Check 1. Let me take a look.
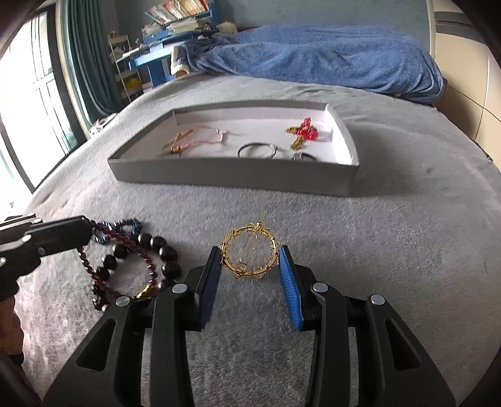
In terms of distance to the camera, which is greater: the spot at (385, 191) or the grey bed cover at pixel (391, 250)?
spot at (385, 191)
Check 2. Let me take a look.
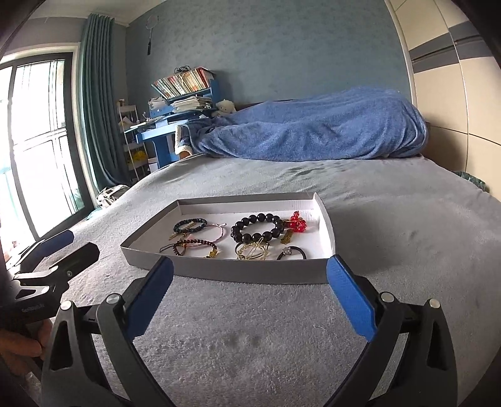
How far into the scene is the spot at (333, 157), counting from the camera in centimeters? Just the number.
79.8
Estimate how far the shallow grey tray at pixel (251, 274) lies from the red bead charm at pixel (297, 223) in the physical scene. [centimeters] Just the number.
13.2
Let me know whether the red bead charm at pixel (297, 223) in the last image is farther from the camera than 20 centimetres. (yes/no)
yes
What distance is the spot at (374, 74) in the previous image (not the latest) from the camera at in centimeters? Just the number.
53.0
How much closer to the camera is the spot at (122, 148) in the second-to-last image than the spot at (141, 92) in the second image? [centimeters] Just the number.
154.5
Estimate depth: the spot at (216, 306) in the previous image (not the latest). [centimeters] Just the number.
11.1
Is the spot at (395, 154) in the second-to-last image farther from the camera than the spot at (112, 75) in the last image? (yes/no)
no
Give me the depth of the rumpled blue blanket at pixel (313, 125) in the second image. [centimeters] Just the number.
85.0
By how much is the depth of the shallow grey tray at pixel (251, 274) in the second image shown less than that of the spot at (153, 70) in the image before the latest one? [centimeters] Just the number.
116.2
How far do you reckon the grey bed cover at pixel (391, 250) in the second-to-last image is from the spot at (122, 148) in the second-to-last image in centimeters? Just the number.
33.7
